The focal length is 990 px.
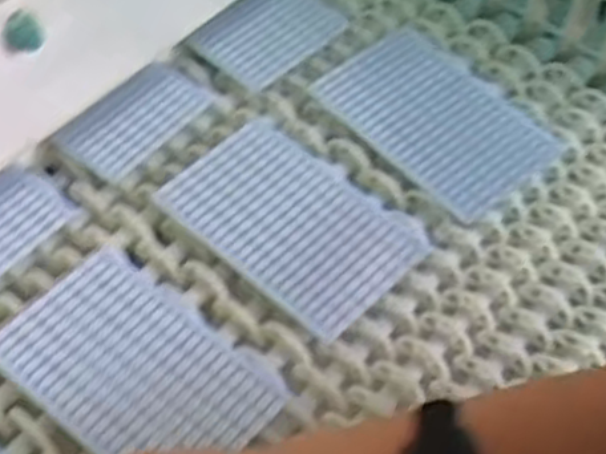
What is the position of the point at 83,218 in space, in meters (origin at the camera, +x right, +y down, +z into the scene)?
(-0.147, -0.006, 0.669)

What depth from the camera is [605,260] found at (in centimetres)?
65.8

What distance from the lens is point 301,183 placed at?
0.68 m

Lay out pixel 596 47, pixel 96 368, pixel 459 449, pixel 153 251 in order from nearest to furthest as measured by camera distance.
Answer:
pixel 459 449
pixel 96 368
pixel 153 251
pixel 596 47

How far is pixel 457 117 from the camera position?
0.71 m

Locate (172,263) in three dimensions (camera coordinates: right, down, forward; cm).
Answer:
(-8.6, 2.4, 65.5)

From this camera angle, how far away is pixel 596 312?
2.093 ft

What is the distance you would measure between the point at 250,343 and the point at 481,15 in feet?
1.12

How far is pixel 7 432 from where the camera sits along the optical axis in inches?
23.13

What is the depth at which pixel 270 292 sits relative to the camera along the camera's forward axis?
0.63 m

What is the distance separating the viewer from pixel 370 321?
0.62 meters

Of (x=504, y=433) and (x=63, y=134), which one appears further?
(x=63, y=134)

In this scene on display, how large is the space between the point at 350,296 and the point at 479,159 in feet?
0.47

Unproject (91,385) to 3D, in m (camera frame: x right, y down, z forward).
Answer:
(-0.126, 0.094, 0.588)

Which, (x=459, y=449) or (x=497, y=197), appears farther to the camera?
(x=497, y=197)

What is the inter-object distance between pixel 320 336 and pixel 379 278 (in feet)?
0.20

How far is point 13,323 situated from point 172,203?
131 mm

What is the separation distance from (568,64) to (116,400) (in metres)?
0.42

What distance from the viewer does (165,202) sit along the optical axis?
67.4 cm

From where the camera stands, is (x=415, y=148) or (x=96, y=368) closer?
(x=96, y=368)

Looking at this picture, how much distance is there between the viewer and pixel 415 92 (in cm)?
72.9

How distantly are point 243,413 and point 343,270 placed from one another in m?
0.12

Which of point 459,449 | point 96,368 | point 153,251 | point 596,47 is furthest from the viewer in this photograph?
point 596,47
